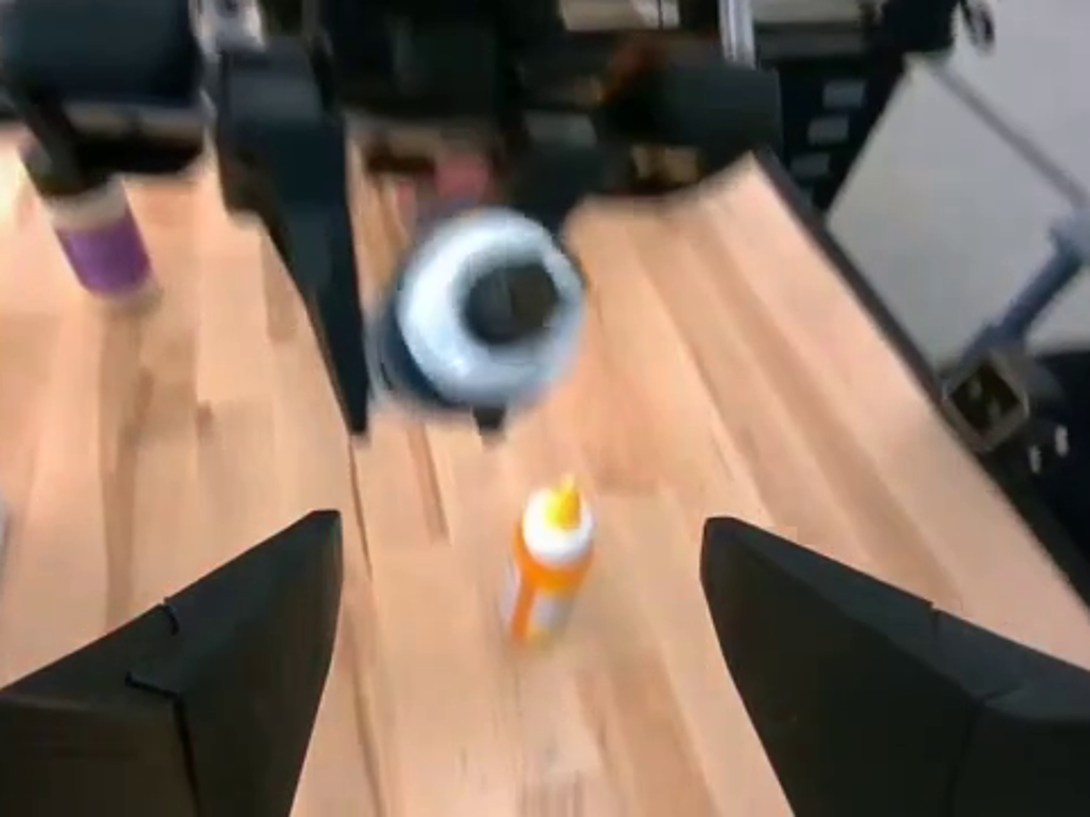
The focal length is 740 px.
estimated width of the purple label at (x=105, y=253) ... 0.042 meters
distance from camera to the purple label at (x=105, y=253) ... 0.439 meters
